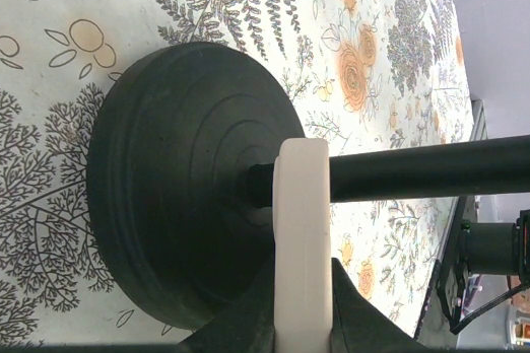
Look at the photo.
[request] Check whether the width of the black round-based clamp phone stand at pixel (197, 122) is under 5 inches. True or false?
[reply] true
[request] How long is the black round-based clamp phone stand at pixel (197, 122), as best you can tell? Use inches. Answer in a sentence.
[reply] Physically, the black round-based clamp phone stand at pixel (197, 122) is about 3.9 inches in length.
